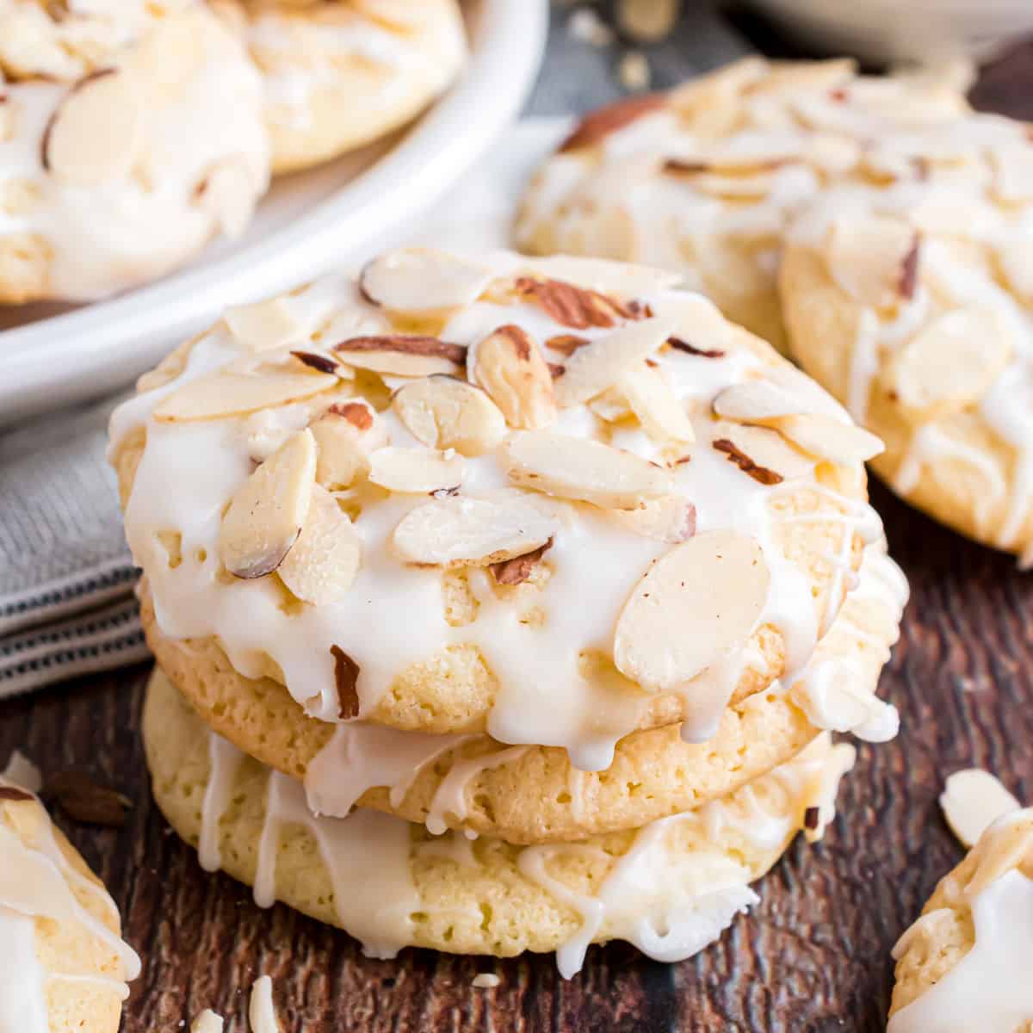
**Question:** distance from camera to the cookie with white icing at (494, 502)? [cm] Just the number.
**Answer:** 18.6

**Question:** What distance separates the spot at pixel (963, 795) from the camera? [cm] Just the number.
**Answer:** 21.6

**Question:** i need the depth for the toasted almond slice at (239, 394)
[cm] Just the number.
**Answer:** 19.6

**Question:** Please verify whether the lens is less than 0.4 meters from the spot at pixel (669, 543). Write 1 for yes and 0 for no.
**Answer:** 1

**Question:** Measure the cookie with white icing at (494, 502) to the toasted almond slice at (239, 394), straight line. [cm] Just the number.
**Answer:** 2.8

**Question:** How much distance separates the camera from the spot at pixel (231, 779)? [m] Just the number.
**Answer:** 0.208

